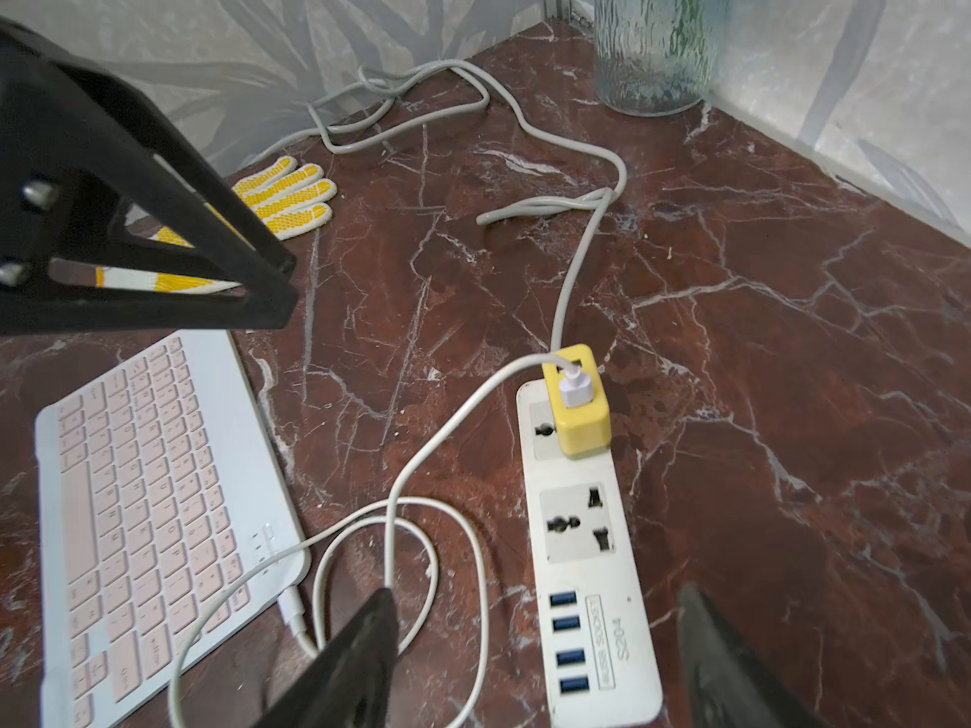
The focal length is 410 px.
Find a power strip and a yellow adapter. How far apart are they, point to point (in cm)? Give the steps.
Power strip: at (603, 684), depth ≈ 17.7 cm
Yellow adapter: at (583, 424), depth ≈ 19.0 cm
Gap across the image ≈ 10.3 cm
Depth gap = 19.0 - 17.7 = 1.3 cm
Straight-line distance = √(gap across the image² + depth gap²) = √(10.3² + 1.3²) = 10.4 cm
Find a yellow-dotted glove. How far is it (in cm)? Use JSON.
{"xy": [289, 190], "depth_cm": 42.5}
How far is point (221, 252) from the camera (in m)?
0.13
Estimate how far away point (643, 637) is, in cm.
18.3
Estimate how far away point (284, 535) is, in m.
0.25
